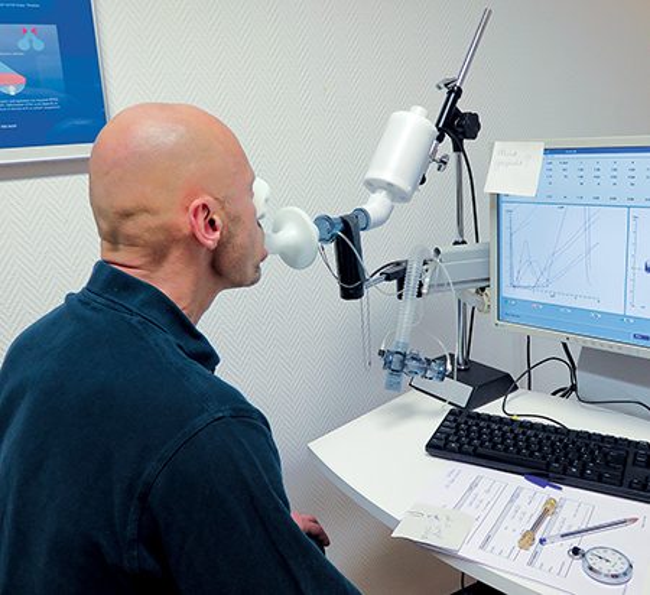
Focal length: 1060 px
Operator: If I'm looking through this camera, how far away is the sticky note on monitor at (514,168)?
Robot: 1.5 meters
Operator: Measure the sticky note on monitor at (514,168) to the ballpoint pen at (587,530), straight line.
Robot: 0.5 meters
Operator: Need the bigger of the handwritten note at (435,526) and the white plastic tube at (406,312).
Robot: The white plastic tube
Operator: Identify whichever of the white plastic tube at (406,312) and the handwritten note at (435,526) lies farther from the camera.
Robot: The white plastic tube
